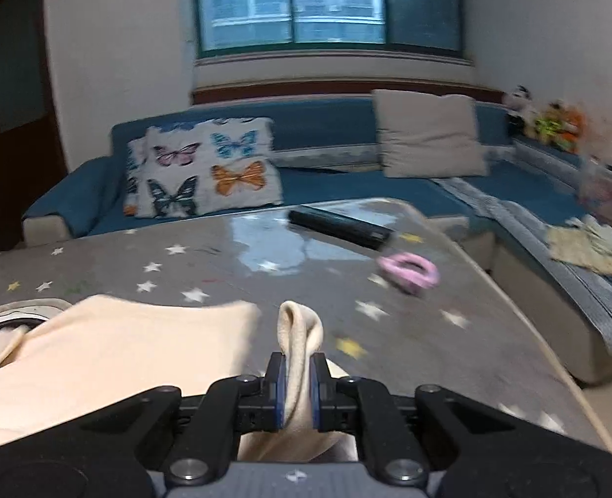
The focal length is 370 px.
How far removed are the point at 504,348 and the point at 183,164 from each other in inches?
57.65

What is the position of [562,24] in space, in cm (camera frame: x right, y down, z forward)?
(149.9, -134.2, 144.2)

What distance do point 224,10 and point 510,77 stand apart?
207.0 cm

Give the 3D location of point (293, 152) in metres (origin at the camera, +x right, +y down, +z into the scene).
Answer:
(-0.063, -0.496, 1.839)

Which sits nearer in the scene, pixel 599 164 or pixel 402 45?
pixel 599 164

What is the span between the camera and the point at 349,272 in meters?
0.446

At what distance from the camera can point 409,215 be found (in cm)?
58.5

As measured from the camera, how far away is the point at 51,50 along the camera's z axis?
150.2 cm

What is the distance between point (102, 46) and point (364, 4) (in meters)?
1.881

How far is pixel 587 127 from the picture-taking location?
1.494m

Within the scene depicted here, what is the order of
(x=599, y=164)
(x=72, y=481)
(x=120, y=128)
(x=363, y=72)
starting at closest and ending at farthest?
(x=72, y=481) < (x=599, y=164) < (x=120, y=128) < (x=363, y=72)

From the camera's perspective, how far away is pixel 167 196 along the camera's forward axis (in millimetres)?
1456

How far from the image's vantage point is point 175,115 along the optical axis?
5.695ft

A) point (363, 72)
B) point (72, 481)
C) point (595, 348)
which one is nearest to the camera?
point (72, 481)

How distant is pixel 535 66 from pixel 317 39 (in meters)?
1.555

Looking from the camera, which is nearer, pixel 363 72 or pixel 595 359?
pixel 595 359

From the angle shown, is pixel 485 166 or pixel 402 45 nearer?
pixel 485 166

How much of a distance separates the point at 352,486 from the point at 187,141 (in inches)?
66.32

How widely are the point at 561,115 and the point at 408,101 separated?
0.939m

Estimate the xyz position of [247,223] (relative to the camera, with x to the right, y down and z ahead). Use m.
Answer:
(-0.093, -0.041, 0.580)

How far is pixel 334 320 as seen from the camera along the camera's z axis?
36.8 centimetres

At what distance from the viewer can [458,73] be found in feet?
8.154

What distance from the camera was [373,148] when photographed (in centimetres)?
191.9
